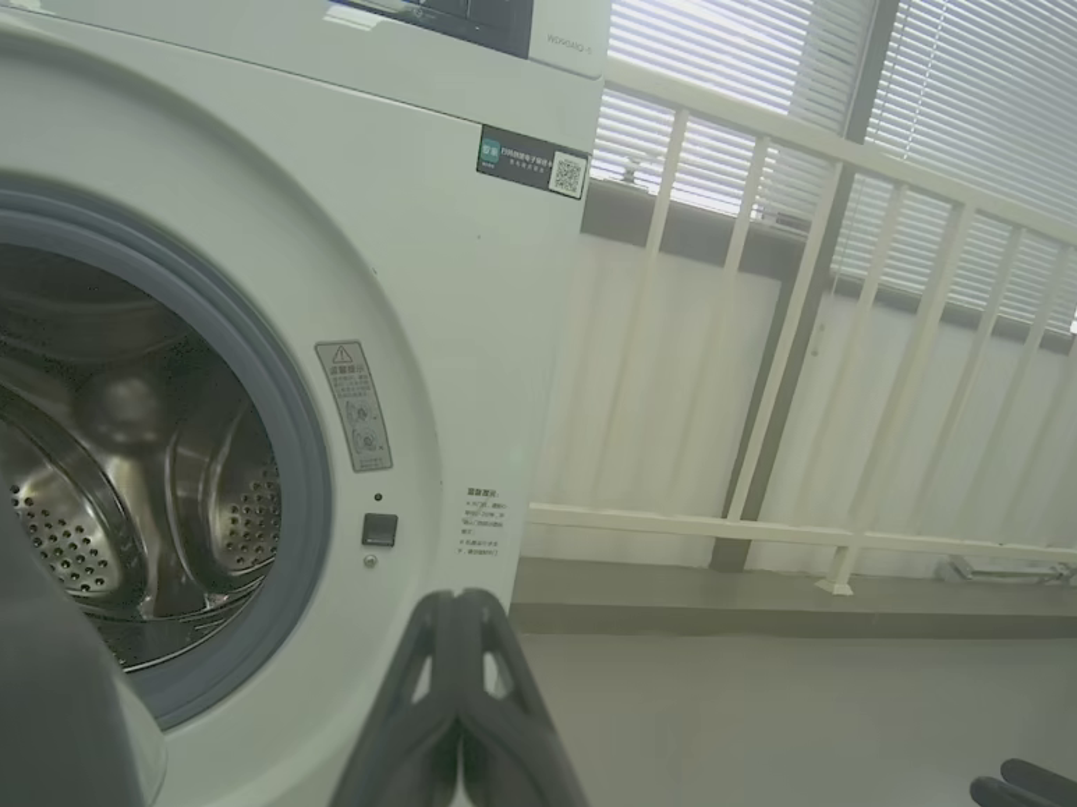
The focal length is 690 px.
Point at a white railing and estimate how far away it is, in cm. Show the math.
Pixel: (870, 524)
Opposite edges: (871, 549), (956, 181)
Apparent size = √((956 − 871)² + (549 − 181)²) = 378 px
Real size ≈ 81.9 cm
Depth = focal length × real size ÷ apparent size = 690 × 81.9 ÷ 378 = 149.5 cm
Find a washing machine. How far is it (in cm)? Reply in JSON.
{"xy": [237, 197], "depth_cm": 34.8}
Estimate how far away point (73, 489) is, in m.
0.65
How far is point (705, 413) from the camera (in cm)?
146.1
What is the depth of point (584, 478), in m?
1.45
